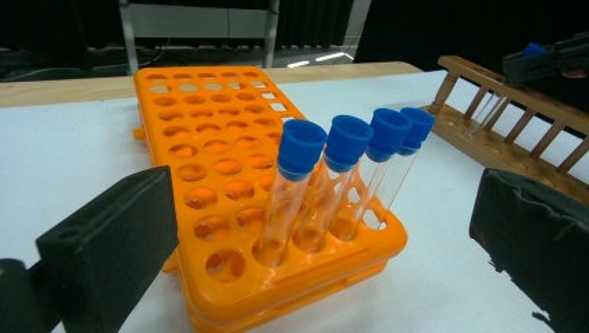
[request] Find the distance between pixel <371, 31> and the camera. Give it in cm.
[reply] Approx. 144.5 cm
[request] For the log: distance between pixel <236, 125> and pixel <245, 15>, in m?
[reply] Approx. 1.615 m
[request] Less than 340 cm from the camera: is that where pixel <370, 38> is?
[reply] Yes
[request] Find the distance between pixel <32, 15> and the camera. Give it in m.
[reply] Approx. 1.291 m
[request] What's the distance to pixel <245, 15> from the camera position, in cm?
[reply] Approx. 163.1 cm
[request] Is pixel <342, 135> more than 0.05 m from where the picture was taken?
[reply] Yes
